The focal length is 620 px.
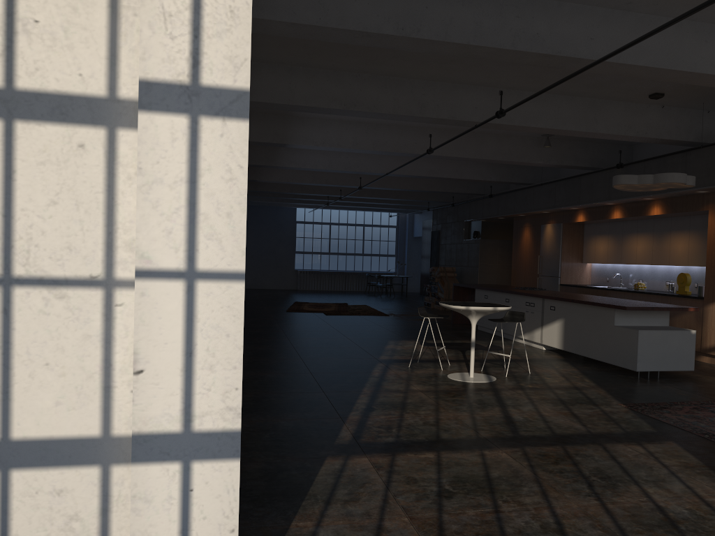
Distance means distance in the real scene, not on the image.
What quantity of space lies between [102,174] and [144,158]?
224 mm

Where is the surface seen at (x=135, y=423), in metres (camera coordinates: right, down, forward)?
(-0.94, 0.54, 2.34)

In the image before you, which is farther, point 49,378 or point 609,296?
point 609,296

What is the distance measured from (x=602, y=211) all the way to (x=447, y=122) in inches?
209

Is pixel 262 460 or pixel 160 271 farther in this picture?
pixel 262 460

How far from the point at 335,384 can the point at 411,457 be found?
271 centimetres

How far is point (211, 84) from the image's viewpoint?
2.36 meters

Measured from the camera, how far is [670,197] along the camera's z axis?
10.6 m

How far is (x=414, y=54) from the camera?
745cm

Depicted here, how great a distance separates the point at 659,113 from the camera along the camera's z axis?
371 inches

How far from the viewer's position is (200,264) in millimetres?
2373

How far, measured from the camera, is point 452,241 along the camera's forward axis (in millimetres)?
19775

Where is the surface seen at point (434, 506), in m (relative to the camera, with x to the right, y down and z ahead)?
(0.31, 1.37, 3.76)

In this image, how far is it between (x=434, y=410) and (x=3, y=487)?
14.0 ft

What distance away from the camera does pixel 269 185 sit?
1937 centimetres

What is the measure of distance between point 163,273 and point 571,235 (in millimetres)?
12993

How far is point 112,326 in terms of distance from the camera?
2.43 m

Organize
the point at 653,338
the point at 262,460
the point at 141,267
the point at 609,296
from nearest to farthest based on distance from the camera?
the point at 141,267 < the point at 262,460 < the point at 653,338 < the point at 609,296

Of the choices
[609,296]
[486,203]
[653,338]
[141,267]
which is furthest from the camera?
[486,203]

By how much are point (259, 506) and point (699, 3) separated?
5.77 meters

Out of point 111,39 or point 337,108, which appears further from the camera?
point 337,108

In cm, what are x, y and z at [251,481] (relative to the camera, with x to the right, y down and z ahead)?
(-87, 131, 407)

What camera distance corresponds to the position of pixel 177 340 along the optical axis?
2365 mm
